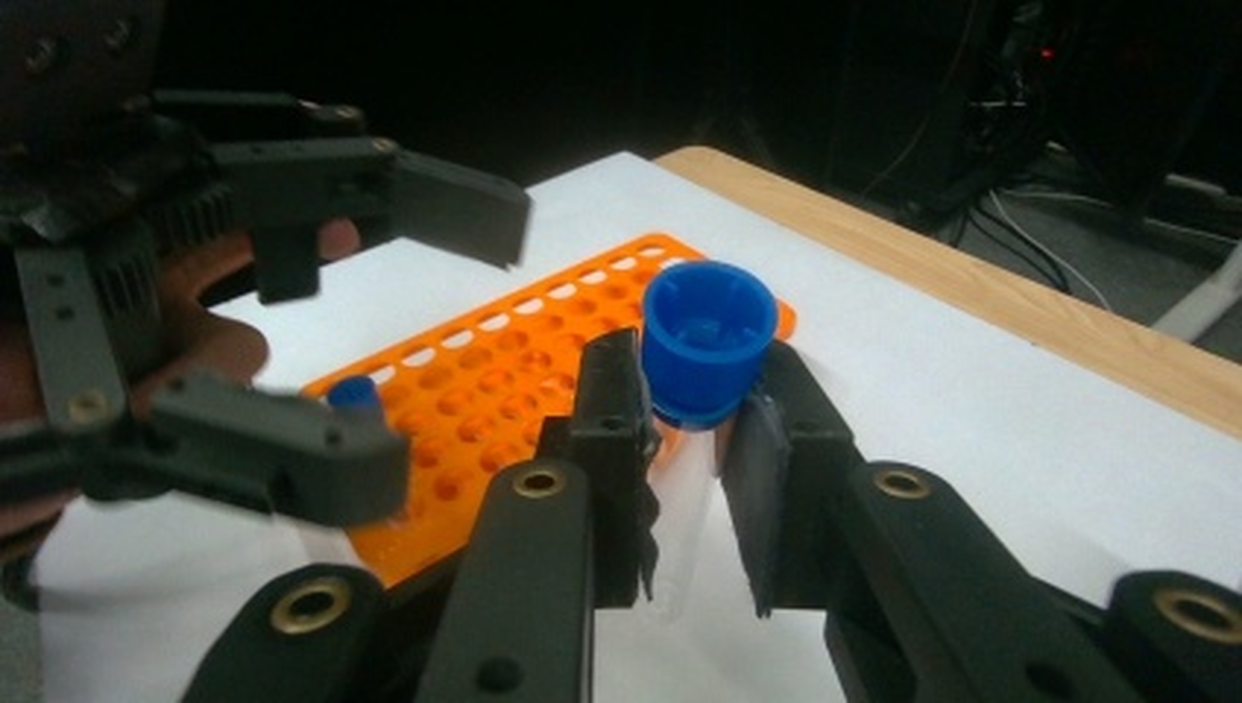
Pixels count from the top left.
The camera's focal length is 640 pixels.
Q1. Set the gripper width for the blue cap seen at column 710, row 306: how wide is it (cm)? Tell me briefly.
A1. That'd be about 1.3 centimeters.

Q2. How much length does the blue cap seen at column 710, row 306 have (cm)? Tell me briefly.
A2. It's about 2.0 centimeters long.

